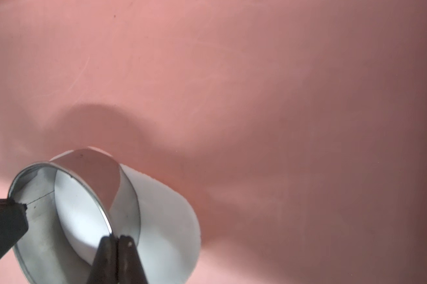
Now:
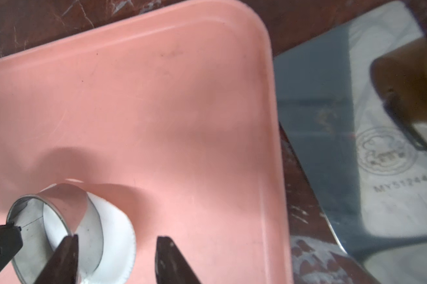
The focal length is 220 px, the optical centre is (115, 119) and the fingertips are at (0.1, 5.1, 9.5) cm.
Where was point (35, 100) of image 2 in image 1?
[49, 44]
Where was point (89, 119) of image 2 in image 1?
[122, 70]
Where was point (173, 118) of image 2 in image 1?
[262, 75]
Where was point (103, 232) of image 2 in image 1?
[142, 217]
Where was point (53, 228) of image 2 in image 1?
[68, 206]
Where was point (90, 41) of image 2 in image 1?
out of view
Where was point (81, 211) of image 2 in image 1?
[112, 188]
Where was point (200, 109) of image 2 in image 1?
[317, 60]
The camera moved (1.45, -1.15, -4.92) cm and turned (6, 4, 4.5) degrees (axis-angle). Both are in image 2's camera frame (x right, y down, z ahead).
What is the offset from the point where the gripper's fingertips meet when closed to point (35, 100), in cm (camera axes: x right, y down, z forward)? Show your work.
Match in image 1: (49, 44)
Lens distortion: small, but non-square pixels can throw off triangulation
Depth ≈ 19.8 cm
Right of the camera = (x - centre x) × depth / focal length = (35 - 115) × 19.8 / 220 = -7.2 cm
Down from the camera = (y - centre y) × depth / focal length = (100 - 119) × 19.8 / 220 = -1.7 cm
From the fingertips = (right, down, depth) - fingertips = (-7.2, -1.7, 19.8) - (0.1, 5.1, 9.5) = (-7.3, -6.8, 10.3) cm
Between the fingers? no
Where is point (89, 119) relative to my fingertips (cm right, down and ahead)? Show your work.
Match in image 1: (122, 70)
Lens distortion: small, but non-square pixels can throw off triangulation
Depth ≈ 17.4 cm
Right of the camera = (x - centre x) × depth / focal length = (89 - 115) × 17.4 / 220 = -2.1 cm
Down from the camera = (y - centre y) × depth / focal length = (119 - 119) × 17.4 / 220 = 0.0 cm
From the fingertips = (right, down, depth) - fingertips = (-2.1, 0.0, 17.4) - (0.1, 5.1, 9.5) = (-2.2, -5.1, 7.9) cm
Between the fingers? no
